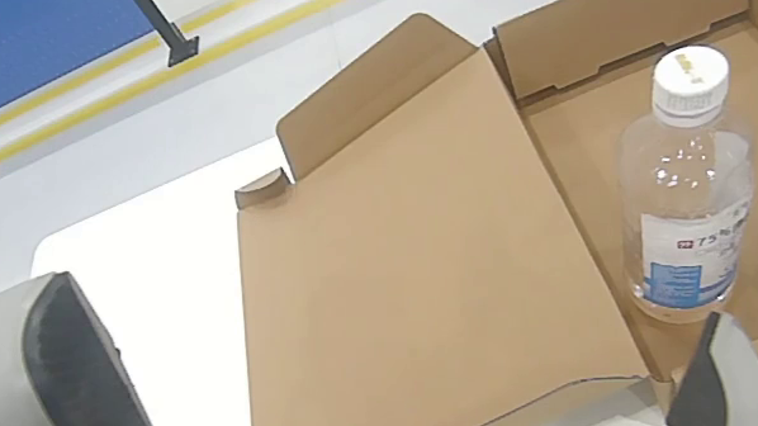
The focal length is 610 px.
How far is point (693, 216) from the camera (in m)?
0.295
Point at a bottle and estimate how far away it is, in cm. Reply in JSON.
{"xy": [686, 156], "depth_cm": 27.8}
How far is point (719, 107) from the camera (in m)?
0.259
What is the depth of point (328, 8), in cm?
220.0
